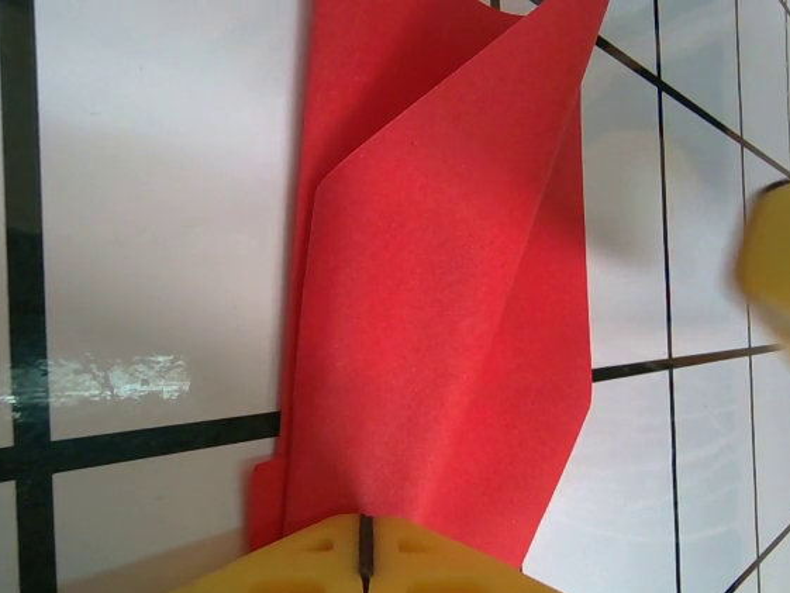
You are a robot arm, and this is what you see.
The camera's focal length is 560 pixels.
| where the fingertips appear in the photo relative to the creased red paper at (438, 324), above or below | below |
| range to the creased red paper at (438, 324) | 4 inches |
